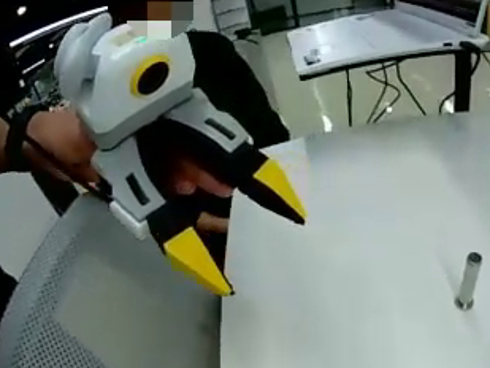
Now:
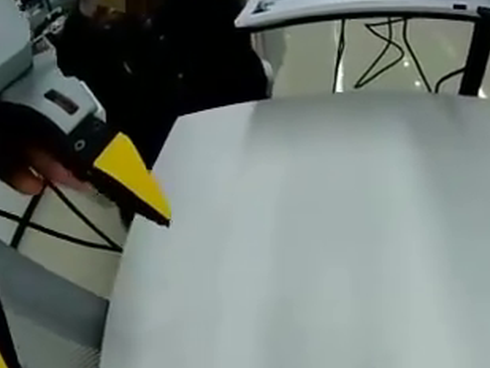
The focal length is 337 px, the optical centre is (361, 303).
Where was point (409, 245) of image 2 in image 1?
[455, 212]
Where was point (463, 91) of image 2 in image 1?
[458, 109]
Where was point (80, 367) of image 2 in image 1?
[202, 340]
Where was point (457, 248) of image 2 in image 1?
[488, 209]
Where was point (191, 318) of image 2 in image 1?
[307, 281]
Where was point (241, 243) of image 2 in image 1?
[334, 229]
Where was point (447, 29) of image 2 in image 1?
[424, 66]
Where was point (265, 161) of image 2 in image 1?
[332, 178]
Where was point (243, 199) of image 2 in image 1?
[324, 203]
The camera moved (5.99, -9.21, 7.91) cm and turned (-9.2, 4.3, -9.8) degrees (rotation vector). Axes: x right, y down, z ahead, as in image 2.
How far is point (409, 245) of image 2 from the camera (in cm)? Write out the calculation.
Same point in image 1: (455, 212)
Lens distortion: too large to triangulate
Estimated depth ≈ 25.8 cm
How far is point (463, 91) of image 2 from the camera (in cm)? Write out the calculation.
Same point in image 1: (458, 109)
Lens distortion: too large to triangulate
Estimated depth ≈ 48.6 cm
